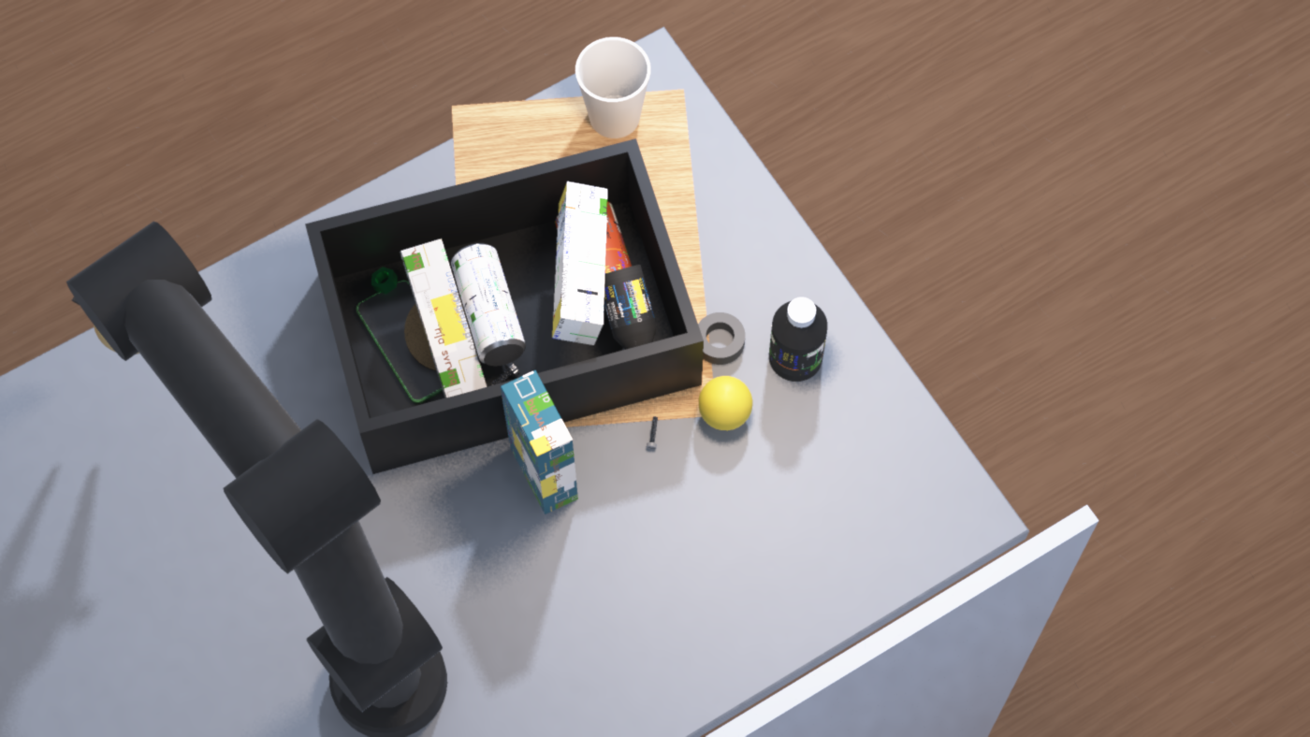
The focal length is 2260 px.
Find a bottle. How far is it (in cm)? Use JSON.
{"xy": [629, 307], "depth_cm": 247.0}
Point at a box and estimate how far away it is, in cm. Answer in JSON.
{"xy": [540, 441], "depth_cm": 233.0}
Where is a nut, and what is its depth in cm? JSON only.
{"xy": [380, 277], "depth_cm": 258.5}
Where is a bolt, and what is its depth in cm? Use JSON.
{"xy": [507, 373], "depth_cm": 253.4}
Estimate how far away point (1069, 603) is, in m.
3.399
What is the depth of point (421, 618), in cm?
224.2
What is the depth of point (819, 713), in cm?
232.0
